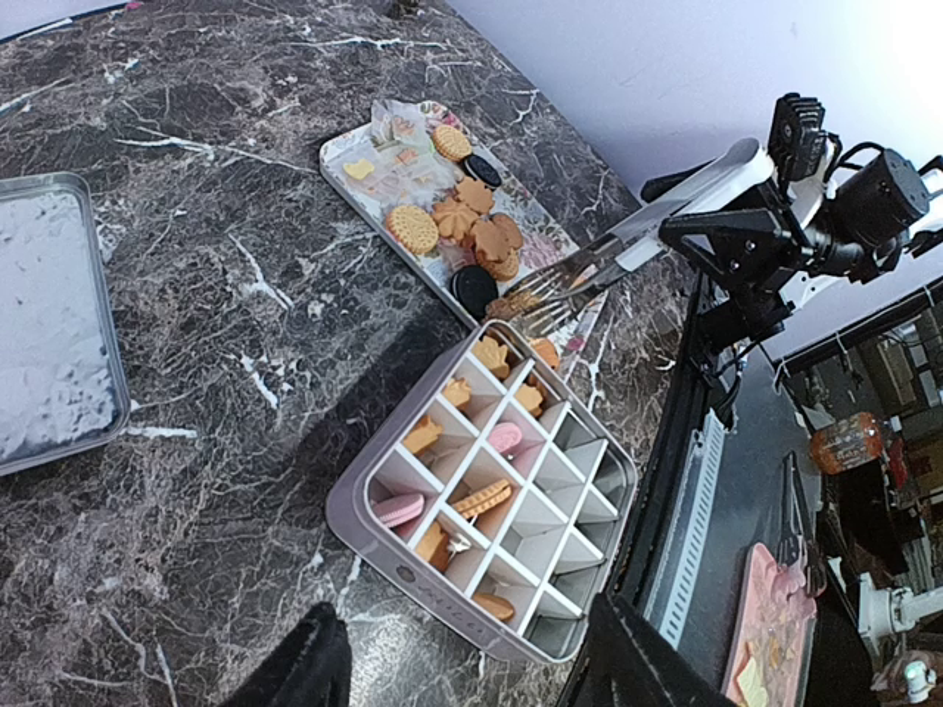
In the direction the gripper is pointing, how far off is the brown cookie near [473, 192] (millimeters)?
435 millimeters

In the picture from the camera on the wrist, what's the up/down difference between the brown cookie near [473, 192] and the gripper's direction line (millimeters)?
Up 39 millimeters

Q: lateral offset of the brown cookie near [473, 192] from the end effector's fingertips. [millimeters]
Right 9 millimeters

